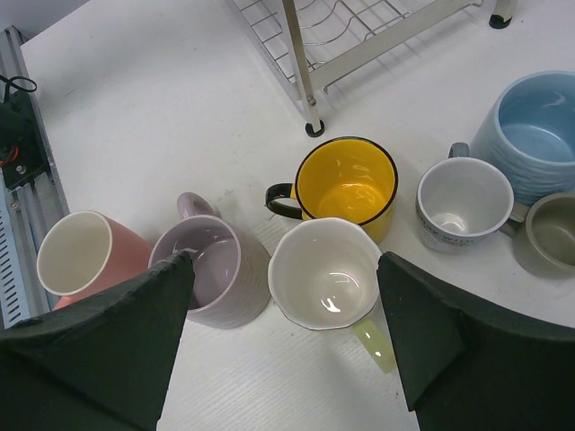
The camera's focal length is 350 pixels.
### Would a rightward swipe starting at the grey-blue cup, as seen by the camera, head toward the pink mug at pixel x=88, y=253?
no

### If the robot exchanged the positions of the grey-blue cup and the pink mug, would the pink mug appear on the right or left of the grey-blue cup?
right

